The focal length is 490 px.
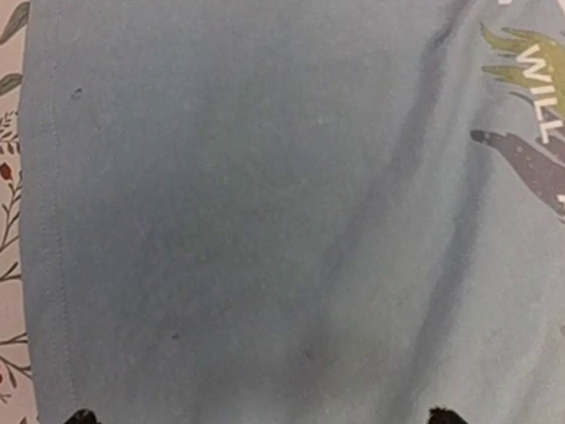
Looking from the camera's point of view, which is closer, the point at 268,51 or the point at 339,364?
the point at 339,364

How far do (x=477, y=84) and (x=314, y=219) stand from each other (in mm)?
87

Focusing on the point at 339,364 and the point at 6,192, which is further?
the point at 6,192

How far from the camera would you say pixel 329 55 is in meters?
0.197

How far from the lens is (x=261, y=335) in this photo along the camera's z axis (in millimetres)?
179

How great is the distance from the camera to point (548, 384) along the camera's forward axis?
160 mm

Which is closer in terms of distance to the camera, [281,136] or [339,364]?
[339,364]

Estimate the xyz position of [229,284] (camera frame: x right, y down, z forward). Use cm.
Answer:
(-2.0, 2.8, 18.4)

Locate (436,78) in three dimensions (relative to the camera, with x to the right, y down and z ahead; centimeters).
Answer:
(6.3, -5.4, 18.8)

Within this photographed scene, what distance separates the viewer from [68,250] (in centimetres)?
19.6

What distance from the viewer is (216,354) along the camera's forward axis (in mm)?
179

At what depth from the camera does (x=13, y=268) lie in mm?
198

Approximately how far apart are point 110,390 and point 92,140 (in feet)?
0.352

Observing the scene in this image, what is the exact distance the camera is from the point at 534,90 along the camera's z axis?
182mm

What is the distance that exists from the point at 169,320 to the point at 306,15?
0.140 metres

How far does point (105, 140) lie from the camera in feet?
0.668

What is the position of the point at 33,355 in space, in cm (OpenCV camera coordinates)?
(-10.7, 6.3, 18.9)

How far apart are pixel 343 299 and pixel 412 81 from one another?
0.091 m

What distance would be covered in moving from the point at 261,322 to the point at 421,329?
0.059 meters

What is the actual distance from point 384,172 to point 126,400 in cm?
13.5

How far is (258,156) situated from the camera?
192 mm
